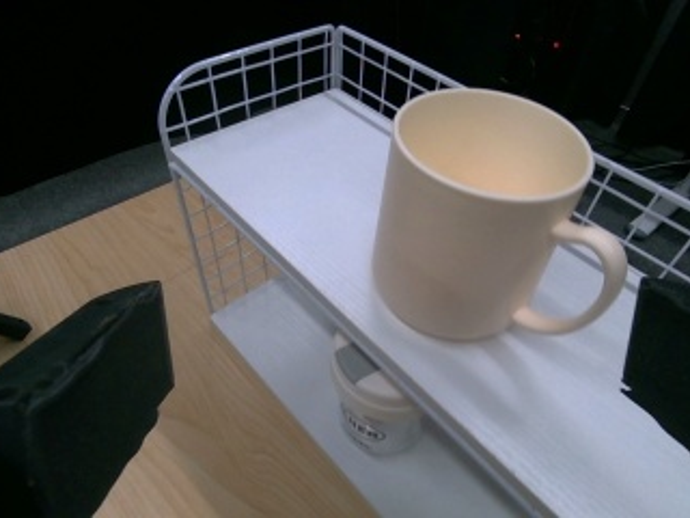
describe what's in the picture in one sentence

A cream mug sits on the top tier of a white two-tier wire-sided shelf, with a small container on the tier below, all on a wood-look table between dark gripper fingers.

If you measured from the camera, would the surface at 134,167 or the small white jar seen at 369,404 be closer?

The small white jar seen at 369,404.

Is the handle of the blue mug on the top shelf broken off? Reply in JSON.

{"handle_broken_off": false, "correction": "the mug is cream/beige, not blue, and its handle is intact"}

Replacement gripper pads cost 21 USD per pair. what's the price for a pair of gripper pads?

21 USD

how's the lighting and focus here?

The shelf area is lit well enough but the background is nearly black, and the image is a bit soft.

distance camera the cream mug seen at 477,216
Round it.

~17 cm.

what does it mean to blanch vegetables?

Boil briefly, then chill in ice water

